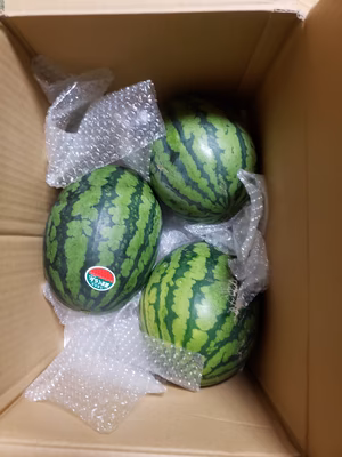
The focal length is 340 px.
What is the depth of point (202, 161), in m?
0.39
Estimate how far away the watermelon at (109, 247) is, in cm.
46.2
